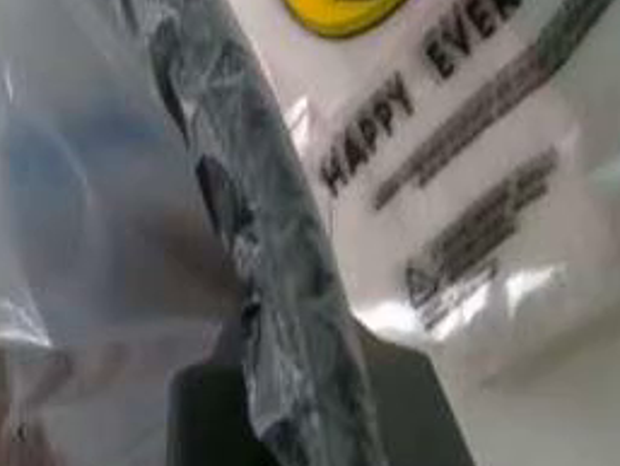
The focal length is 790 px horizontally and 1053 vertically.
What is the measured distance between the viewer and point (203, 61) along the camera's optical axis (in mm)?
109

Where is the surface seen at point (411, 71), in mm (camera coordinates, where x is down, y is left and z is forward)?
(-54, -44, 369)

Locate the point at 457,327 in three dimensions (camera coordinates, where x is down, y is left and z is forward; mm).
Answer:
(38, -76, 429)

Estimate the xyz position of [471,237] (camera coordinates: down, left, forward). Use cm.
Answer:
(0.3, -7.8, 40.4)

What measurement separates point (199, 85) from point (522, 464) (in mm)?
426

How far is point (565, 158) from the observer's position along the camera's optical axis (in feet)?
1.159

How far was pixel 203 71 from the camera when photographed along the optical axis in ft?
0.357

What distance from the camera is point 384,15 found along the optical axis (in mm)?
355

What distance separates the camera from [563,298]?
39.3cm

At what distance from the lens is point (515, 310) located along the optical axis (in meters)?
0.408

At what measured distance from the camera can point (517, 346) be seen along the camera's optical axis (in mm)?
419

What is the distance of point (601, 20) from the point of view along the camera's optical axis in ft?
1.076

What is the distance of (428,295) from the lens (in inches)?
16.98
